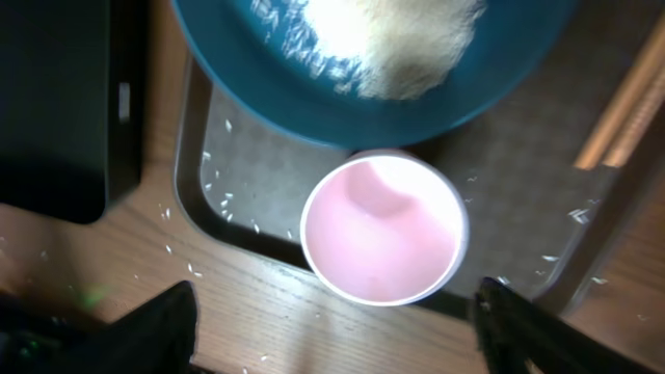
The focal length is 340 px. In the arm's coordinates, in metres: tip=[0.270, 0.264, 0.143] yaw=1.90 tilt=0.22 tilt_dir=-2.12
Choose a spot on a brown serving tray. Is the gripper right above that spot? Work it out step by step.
Brown serving tray: pixel (551, 209)
Where the gripper would land: (360, 183)
Gap right in the picture ≈ 0.129 m
Gap up in the picture ≈ -0.015 m
Picture right, in the arm's axes = (cos(yaw), sin(yaw)) = (cos(1.90), sin(1.90)) = (-0.323, 0.946)
Picture up, in the arm's axes = (-sin(yaw), cos(yaw)) = (-0.946, -0.323)
Move = gap right × picture right + gap up × picture up = 0.129 × (-0.323, 0.946) + (-0.015) × (-0.946, -0.323) = (-0.027, 0.127) m
New position = tip + move = (0.270, 0.264) + (-0.027, 0.127) = (0.243, 0.391) m
Length of the move = √((-0.027)² + 0.127²) = 0.130 m
Lined up (within 0.02 m)? 0.130 ≥ 0.02, so no
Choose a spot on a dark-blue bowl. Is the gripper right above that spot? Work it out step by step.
Dark-blue bowl: pixel (345, 121)
Where the gripper would land: (360, 183)
Gap right in the picture ≈ -0.009 m
Gap up in the picture ≈ 0.043 m
Picture right, in the arm's axes = (cos(yaw), sin(yaw)) = (cos(1.90), sin(1.90)) = (-0.323, 0.946)
Picture up, in the arm's axes = (-sin(yaw), cos(yaw)) = (-0.946, -0.323)
Move = gap right × picture right + gap up × picture up = -0.009 × (-0.323, 0.946) + 0.043 × (-0.946, -0.323) = (-0.038, -0.022) m
New position = tip + move = (0.270, 0.264) + (-0.038, -0.022) = (0.232, 0.242) m
Length of the move = √((-0.038)² + (-0.022)²) = 0.044 m
Lined up (within 0.02 m)? 0.044 ≥ 0.02, so no
